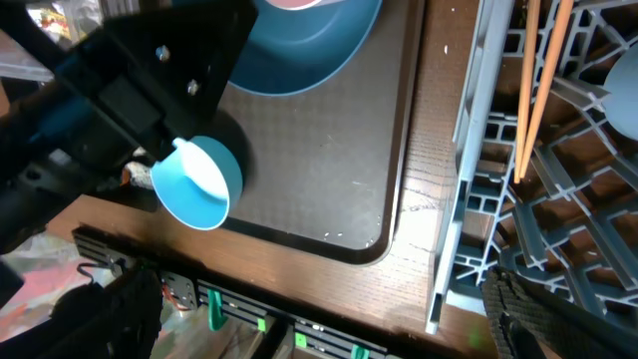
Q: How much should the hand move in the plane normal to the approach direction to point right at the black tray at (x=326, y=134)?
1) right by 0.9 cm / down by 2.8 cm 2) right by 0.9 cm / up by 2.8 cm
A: 1
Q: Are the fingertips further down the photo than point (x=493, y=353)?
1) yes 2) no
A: 2
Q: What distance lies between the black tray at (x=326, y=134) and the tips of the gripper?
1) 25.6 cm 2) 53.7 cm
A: 1
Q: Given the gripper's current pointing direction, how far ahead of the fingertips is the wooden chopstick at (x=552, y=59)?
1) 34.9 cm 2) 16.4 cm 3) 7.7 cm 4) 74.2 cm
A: 2
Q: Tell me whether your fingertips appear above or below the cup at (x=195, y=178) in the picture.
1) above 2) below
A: 2
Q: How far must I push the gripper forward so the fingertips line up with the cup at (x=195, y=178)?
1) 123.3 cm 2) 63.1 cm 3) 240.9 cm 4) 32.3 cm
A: 4
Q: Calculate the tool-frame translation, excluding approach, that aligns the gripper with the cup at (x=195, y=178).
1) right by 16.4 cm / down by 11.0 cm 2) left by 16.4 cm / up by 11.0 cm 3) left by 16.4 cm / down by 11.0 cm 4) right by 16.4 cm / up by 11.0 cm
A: 3
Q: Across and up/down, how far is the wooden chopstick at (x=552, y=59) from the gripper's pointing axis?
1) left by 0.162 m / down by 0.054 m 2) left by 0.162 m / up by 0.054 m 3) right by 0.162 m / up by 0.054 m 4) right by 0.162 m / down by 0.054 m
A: 3
